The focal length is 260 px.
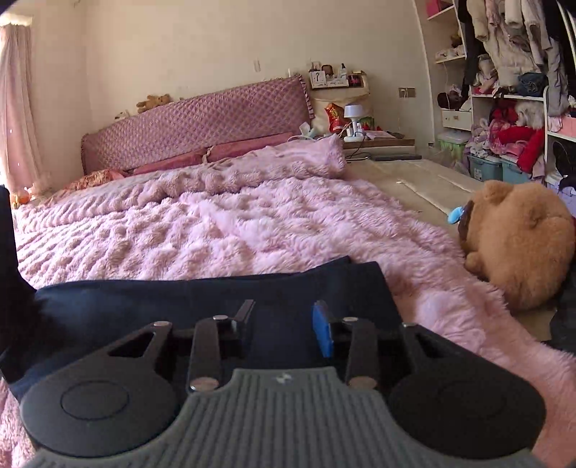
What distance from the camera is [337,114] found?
1669mm

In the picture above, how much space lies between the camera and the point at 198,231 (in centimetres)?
45.6

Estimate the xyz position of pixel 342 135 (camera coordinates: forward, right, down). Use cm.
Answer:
(146.5, 34.0, -61.8)

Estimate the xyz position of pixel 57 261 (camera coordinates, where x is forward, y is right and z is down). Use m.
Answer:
(0.460, -0.528, 0.047)

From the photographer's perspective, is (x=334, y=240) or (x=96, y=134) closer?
(x=334, y=240)

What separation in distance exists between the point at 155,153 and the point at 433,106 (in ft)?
8.096

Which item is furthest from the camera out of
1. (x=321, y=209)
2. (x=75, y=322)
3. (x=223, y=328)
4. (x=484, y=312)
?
(x=321, y=209)

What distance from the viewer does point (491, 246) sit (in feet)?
0.919

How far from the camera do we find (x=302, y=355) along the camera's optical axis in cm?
17.6

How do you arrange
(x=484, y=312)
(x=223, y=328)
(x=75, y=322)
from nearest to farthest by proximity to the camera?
1. (x=223, y=328)
2. (x=484, y=312)
3. (x=75, y=322)

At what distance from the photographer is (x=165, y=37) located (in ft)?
5.610

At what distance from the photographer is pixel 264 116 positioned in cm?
181.7

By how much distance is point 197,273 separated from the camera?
33.9 centimetres

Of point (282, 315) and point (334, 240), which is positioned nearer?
point (282, 315)

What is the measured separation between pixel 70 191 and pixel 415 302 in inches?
80.49

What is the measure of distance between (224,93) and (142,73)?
940mm

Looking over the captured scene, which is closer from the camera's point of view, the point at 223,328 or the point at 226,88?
the point at 223,328

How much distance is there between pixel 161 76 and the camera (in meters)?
1.881

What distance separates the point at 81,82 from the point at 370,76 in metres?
2.712

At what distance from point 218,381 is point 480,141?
2264mm

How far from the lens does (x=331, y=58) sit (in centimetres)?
186.4

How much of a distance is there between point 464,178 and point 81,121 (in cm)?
288.0

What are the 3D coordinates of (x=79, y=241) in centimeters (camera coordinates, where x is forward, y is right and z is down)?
(58.4, -56.5, -0.1)
